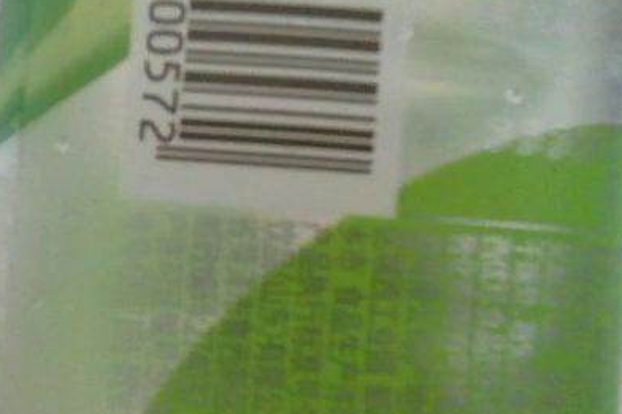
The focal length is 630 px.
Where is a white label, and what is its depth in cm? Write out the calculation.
Location: (270, 24)
Endpoints: (133, 19), (407, 38)
Apparent span = sqrt((407 - 133)^2 + (38 - 19)^2) = 275 px
Physical span: about 2.3 cm
Depth = focal length * physical span / apparent span = 630 * 2.3 / 275 = 5.3 cm
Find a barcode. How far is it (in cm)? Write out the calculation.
Location: (281, 83)
Endpoints: (191, 2), (383, 15)
Apparent span = sqrt((383 - 191)^2 + (15 - 2)^2) = 192 px
Physical span: about 1.6 cm
Depth = focal length * physical span / apparent span = 630 * 1.6 / 192 = 5.2 cm
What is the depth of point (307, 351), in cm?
5.0
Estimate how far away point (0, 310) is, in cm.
5.3
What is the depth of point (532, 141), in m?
0.051
